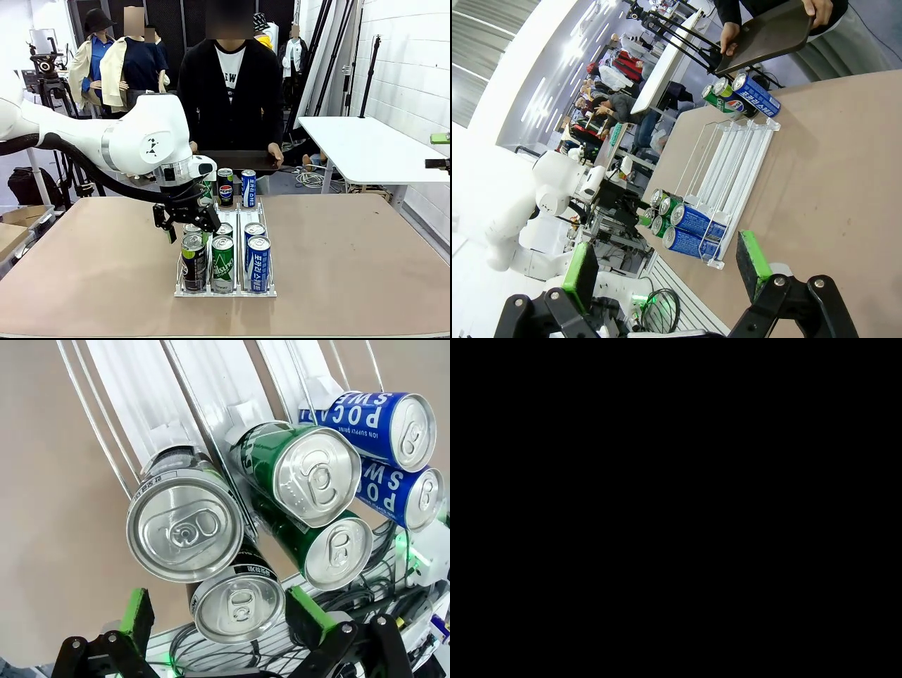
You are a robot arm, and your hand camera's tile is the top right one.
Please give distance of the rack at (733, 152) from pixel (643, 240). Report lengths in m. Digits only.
2.31
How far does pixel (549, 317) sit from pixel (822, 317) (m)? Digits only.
0.11
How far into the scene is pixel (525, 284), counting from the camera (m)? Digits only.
3.11
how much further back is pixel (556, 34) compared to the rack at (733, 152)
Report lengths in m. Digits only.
2.53
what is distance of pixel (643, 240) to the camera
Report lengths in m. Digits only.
2.81
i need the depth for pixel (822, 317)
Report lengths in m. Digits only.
0.07
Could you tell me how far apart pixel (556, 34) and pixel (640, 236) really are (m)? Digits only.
3.23
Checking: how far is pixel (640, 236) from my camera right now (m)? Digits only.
2.84
